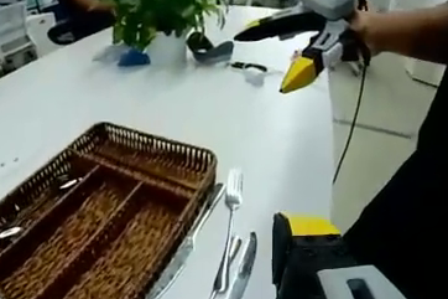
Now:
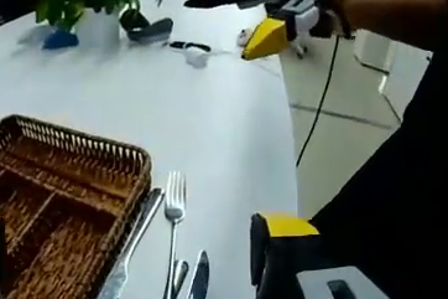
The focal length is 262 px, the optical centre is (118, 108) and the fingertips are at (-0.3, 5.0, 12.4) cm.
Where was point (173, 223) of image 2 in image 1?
[231, 210]
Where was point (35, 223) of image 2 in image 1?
[125, 206]
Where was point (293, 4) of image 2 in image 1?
[321, 41]
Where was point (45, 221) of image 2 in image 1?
[132, 204]
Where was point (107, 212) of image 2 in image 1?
[184, 197]
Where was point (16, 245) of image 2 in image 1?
[106, 224]
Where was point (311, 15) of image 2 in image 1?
[335, 51]
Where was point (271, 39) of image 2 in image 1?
[303, 74]
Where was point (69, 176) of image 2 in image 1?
[150, 172]
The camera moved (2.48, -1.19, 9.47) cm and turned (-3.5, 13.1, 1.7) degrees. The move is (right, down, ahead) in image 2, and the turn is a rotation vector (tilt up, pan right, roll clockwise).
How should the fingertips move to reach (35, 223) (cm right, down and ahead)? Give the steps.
Same point in image 1: (125, 206)
Lens distortion: too large to triangulate
Estimated depth ~ 25.6 cm
Right of the camera ~ -9.1 cm
Down from the camera ~ 12.6 cm
From the fingertips = (right, down, depth) - fingertips = (-9.1, 12.6, 25.6) - (-0.3, 5.0, 12.4) = (-8.8, 7.6, 13.2) cm
Is that point where the fingertips would close? no
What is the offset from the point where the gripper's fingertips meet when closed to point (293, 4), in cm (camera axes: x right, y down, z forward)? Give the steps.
Same point in image 1: (321, 41)
Lens distortion: too large to triangulate
Estimated depth ~ 19.4 cm
Right of the camera ~ 16.8 cm
Down from the camera ~ -9.9 cm
From the fingertips = (right, down, depth) - fingertips = (16.8, -9.9, 19.4) - (-0.3, 5.0, 12.4) = (17.1, -14.9, 7.0) cm
Is that point where the fingertips would close? no
